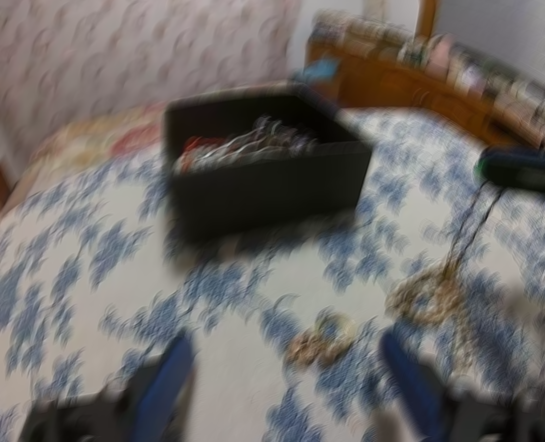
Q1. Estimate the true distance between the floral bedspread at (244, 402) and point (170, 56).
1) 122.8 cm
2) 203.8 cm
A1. 2

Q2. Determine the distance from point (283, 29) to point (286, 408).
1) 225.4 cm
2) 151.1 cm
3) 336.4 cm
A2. 1

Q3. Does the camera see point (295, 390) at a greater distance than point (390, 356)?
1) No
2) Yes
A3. 2

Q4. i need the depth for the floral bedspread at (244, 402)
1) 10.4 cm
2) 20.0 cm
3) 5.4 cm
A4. 1

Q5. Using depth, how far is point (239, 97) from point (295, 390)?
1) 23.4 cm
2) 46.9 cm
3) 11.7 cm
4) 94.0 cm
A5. 1

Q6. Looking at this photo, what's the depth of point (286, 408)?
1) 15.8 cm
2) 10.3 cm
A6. 2

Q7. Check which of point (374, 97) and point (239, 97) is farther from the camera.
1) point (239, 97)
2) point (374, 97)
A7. 2

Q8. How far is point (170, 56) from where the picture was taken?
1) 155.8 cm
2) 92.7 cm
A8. 1

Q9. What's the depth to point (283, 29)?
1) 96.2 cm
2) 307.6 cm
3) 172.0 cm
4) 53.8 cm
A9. 3

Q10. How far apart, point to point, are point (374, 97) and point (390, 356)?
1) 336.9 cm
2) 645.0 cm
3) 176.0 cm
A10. 3

